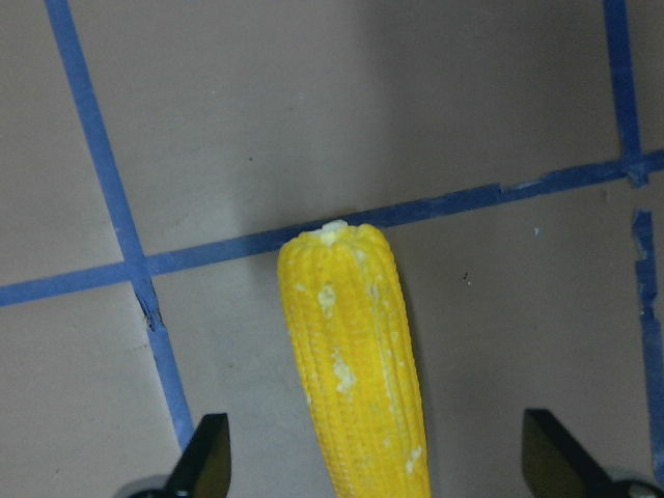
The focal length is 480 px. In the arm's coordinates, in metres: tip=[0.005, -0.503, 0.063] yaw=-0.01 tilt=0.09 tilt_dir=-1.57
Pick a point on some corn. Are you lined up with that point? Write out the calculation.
Corn: pixel (342, 298)
Spot straight below the gripper: (366, 380)
Error right in the image ≈ -0.008 m
Error up in the image ≈ 0.035 m
Image right, in the arm's axes = (cos(yaw), sin(yaw)) = (cos(-0.01), sin(-0.01)) = (1.000, -0.010)
Image up, in the arm's axes = (-sin(yaw), cos(yaw)) = (0.010, 1.000)
Move = error right × image right + error up × image up = -0.008 × (1.000, -0.010) + 0.035 × (0.010, 1.000) = (-0.008, 0.035) m
Goal = tip + move = (0.005, -0.503) + (-0.008, 0.035) = (-0.003, -0.468) m
Distance to move = √((-0.008)² + 0.035²) = 0.036 m
Lined up (within 0.02 m)? 0.036 ≥ 0.02, so no
